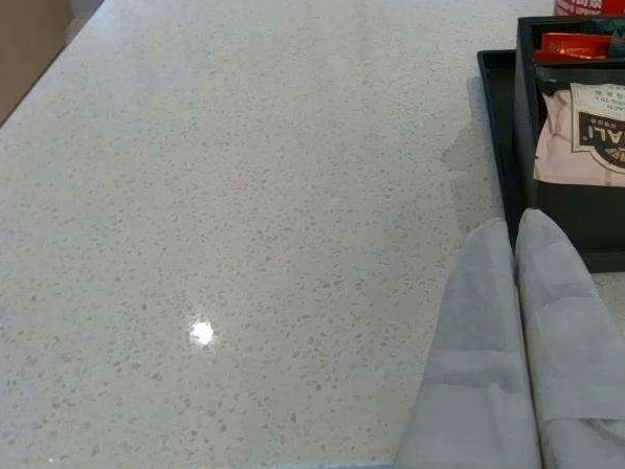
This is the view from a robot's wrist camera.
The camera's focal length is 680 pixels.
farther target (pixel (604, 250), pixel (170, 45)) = pixel (170, 45)
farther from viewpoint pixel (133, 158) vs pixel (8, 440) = pixel (133, 158)
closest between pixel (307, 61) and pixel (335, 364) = pixel (335, 364)
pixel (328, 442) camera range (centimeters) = 30.4
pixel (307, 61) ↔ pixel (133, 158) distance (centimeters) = 16.4
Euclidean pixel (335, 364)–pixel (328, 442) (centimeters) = 4.3
